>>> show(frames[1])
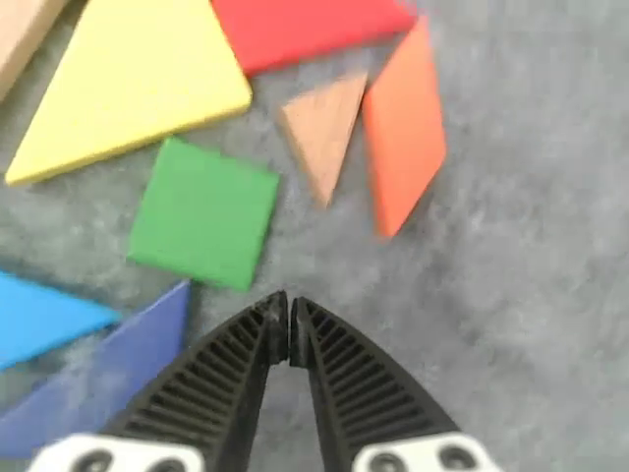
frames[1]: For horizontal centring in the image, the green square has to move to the right.
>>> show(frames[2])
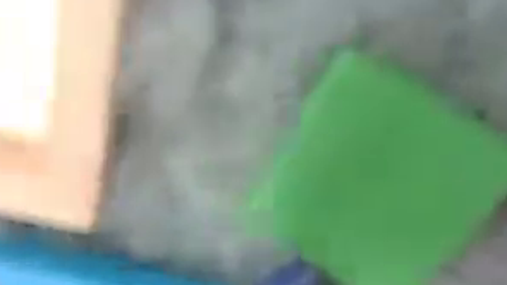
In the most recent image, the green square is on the right.
